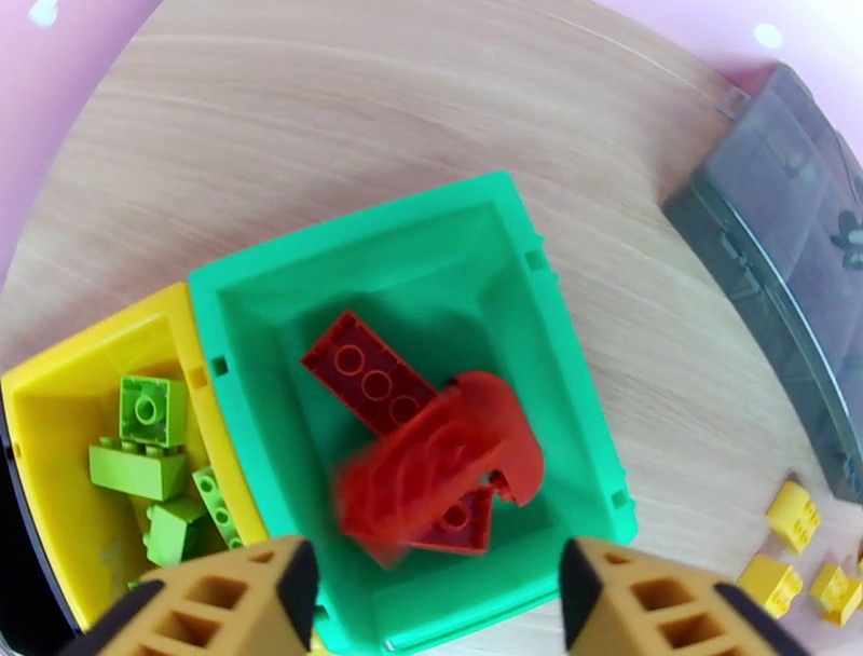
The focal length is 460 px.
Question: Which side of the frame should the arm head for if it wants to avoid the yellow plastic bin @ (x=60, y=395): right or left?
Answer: Right

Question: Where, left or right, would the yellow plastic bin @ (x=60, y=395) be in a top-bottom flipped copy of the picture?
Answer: Left

